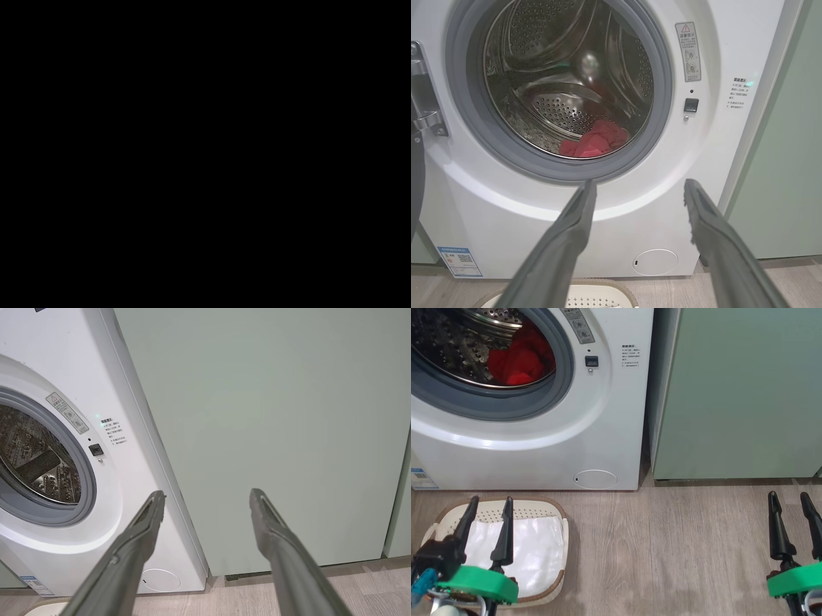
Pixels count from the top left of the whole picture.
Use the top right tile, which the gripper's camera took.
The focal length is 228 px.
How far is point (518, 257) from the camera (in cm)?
50.7
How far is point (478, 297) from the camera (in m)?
0.532
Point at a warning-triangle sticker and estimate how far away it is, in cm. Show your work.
Position in the image: (687, 51)
Endpoints: (684, 22), (694, 81)
Size in pixels = √((694 - 684)² + (81 - 22)²) = 60 px
True size ≈ 8.2 cm
Distance from the camera = focal length × true size / size in pixels = 228 × 8.2 / 60 = 31.2 cm
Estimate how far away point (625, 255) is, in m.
0.536
